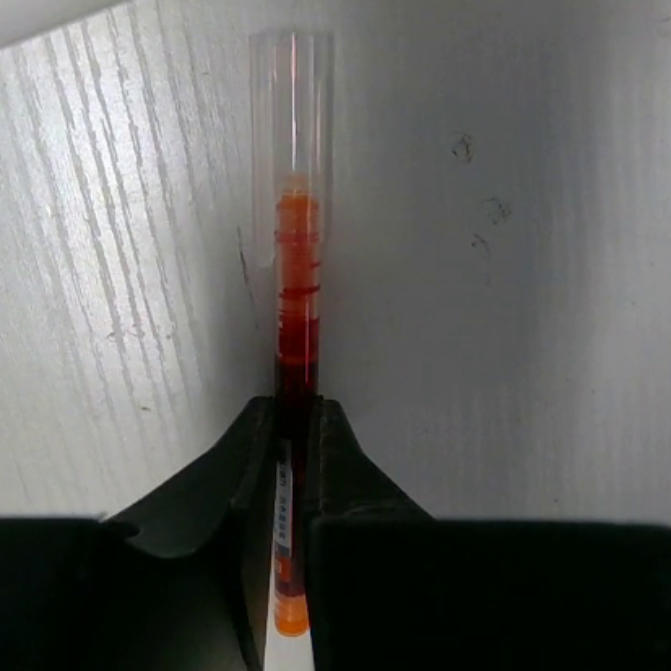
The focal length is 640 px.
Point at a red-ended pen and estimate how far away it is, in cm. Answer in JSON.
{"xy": [290, 60], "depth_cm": 12.5}
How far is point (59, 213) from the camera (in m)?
0.132
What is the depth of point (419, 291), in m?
0.143
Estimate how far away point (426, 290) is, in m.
0.142
